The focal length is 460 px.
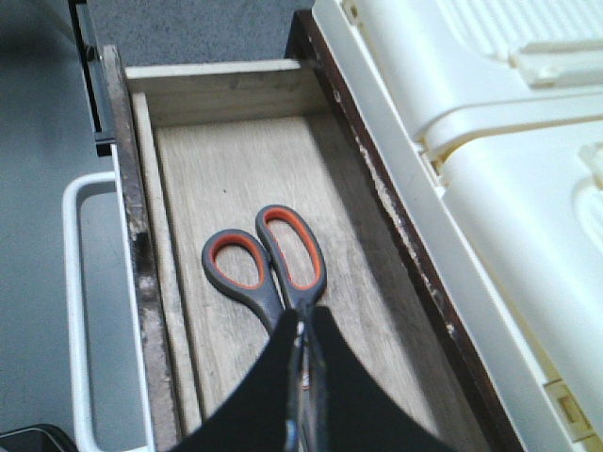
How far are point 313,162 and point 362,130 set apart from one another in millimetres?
97

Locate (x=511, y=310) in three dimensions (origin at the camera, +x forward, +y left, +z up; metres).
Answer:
(0.188, -0.083, -0.038)

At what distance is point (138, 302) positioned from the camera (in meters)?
0.23

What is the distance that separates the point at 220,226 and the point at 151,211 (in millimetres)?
56

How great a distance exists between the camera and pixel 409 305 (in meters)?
0.31

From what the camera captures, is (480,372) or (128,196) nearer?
(480,372)

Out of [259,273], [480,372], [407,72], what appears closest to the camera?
[480,372]

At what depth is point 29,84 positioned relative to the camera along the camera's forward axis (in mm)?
1320

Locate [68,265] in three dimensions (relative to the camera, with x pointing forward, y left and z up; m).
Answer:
(0.245, 0.125, -0.026)

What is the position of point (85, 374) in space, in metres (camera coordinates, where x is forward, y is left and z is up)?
(0.218, 0.103, -0.074)

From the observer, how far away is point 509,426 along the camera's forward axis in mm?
196

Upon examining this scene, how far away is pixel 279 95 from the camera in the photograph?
0.35 m

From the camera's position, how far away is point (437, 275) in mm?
224

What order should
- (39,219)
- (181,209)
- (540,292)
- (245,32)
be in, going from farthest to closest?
(39,219) > (245,32) > (181,209) > (540,292)

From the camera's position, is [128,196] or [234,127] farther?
[234,127]

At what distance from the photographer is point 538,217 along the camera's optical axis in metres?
0.18

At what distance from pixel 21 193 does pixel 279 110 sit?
1033 millimetres

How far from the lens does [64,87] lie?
52.65 inches

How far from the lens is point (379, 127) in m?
0.26

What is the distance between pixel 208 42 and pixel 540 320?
55.2 cm

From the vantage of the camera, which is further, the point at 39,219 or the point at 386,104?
the point at 39,219

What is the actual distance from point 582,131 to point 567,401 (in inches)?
4.88

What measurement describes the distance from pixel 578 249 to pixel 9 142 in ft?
4.50
